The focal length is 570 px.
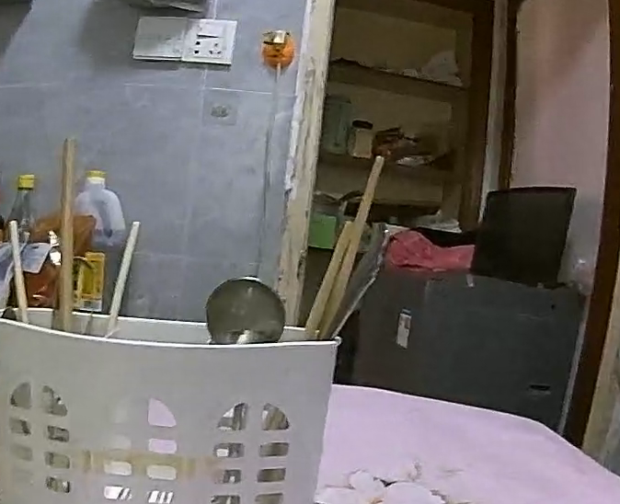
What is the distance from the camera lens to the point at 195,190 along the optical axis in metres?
0.953

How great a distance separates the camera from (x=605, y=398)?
107.5 centimetres

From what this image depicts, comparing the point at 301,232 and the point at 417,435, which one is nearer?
the point at 417,435

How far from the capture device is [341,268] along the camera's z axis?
30.1 cm

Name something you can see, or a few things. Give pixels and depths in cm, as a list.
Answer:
- metal ladle (245, 313): 29.9 cm
- white perforated utensil holder (162, 449): 24.7 cm

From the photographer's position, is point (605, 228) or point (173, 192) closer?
point (173, 192)

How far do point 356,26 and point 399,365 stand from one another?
155.7cm

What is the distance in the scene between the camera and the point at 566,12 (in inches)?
67.09

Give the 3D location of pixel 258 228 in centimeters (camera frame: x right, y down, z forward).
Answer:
(-8.8, -4.1, 97.1)

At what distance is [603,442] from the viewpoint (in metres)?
1.056

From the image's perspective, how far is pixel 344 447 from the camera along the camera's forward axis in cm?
46.9

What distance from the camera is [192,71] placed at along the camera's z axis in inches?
37.21

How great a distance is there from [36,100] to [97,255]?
33.8 cm

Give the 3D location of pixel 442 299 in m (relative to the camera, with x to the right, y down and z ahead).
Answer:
(0.332, 0.111, 1.388)

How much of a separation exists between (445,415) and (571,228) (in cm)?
115.6

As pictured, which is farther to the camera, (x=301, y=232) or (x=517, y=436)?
(x=301, y=232)

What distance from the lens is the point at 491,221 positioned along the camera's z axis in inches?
73.86

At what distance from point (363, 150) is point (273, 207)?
1411mm
